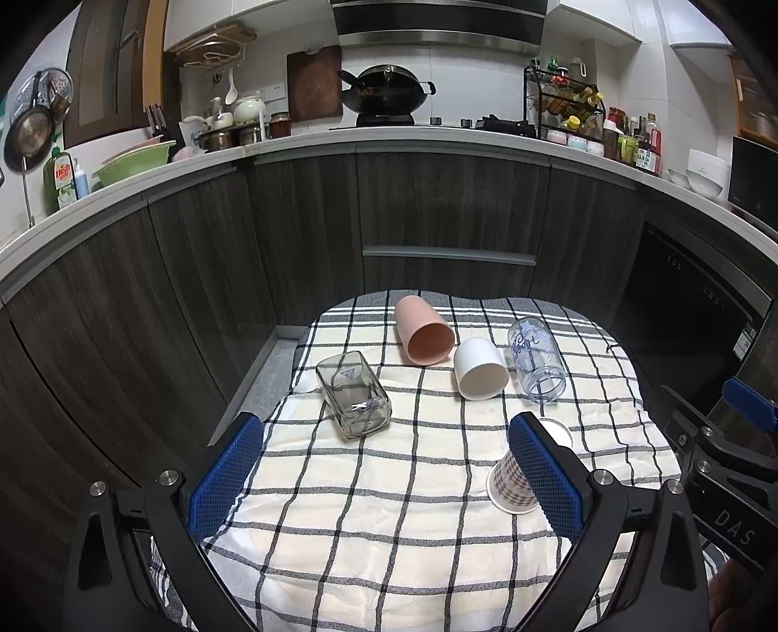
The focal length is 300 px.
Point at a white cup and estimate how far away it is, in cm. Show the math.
Position in the image: (479, 370)
Edges: (455, 375), (505, 360)
Apparent size = √((505 − 455)² + (375 − 360)²) = 52 px
Physical size ≈ 6.6 cm
Depth = focal length × physical size ÷ apparent size = 300 × 6.6 ÷ 52 = 38.1 cm
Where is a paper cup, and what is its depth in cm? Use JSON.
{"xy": [511, 482], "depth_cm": 24.3}
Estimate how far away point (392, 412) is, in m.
0.37
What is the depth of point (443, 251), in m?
0.93
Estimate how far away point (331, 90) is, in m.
1.04
